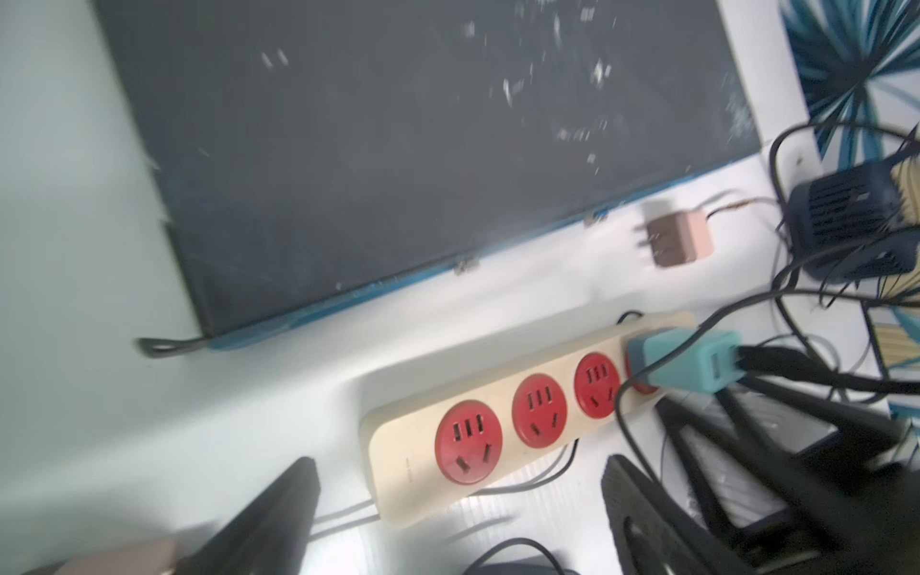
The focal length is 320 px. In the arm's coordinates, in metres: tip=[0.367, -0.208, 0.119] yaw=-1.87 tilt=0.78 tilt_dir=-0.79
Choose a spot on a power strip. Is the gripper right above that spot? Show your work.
Power strip: pixel (394, 449)
Spot straight below the gripper: (402, 427)
Error right in the image ≈ -0.004 m
Error up in the image ≈ -0.008 m
Image right, in the arm's axes = (cos(yaw), sin(yaw)) = (cos(-1.87), sin(-1.87)) = (-0.295, -0.956)
Image up, in the arm's axes = (-sin(yaw), cos(yaw)) = (0.956, -0.295)
Move = error right × image right + error up × image up = -0.004 × (-0.295, -0.956) + (-0.008) × (0.956, -0.295) = (-0.006, 0.006) m
Target = tip + move = (0.367, -0.208) + (-0.006, 0.006) = (0.361, -0.202) m
Distance to move = √((-0.006)² + 0.006²) = 0.008 m
Lined up (within 0.02 m)? 0.008 < 0.02, so yes
